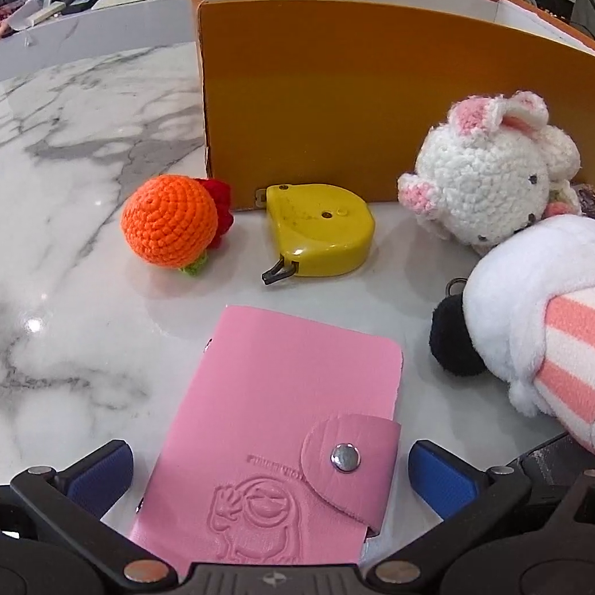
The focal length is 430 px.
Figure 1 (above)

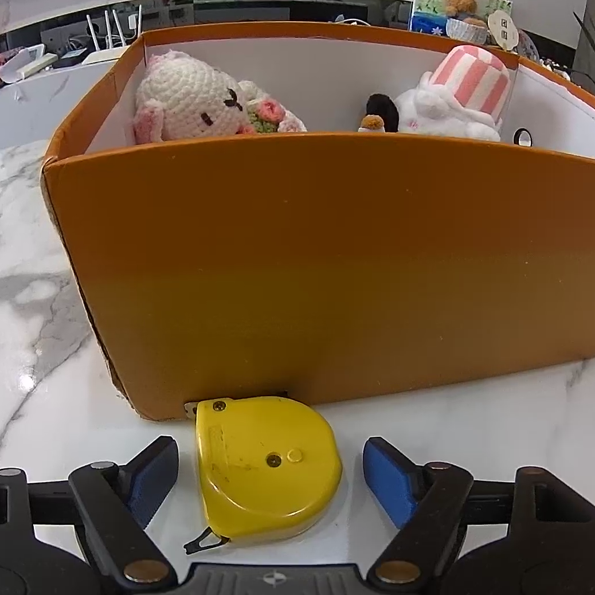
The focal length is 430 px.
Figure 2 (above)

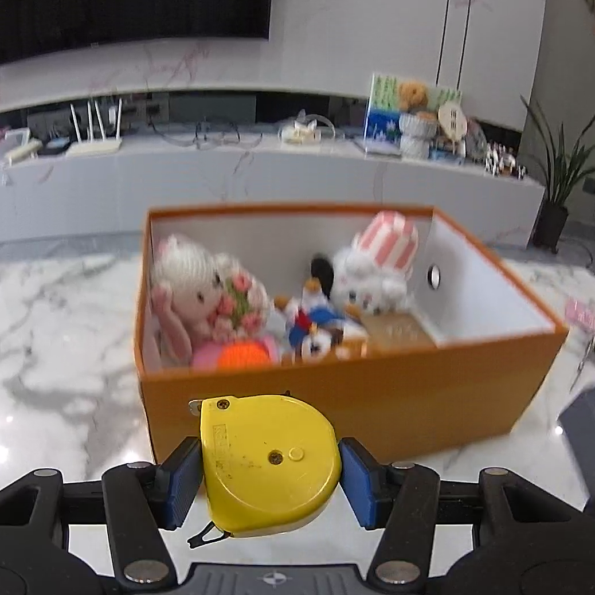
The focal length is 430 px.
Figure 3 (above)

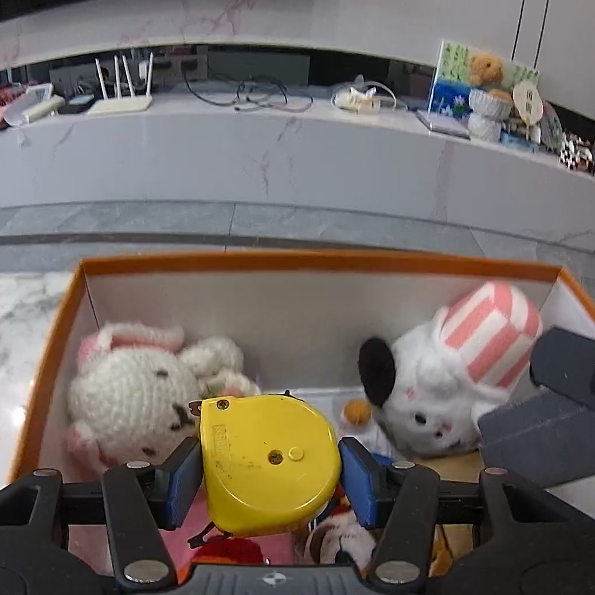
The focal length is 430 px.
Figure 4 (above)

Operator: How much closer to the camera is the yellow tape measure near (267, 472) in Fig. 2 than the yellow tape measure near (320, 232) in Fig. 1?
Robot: 5.5 centimeters.
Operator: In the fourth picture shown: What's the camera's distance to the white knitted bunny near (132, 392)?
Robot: 15.8 centimeters.
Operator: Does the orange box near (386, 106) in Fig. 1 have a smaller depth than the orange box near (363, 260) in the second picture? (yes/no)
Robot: No.
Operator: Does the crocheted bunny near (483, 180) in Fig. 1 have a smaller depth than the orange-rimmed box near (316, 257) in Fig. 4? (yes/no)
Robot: Yes.
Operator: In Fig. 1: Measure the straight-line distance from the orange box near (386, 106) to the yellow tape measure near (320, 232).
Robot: 6.7 centimeters.
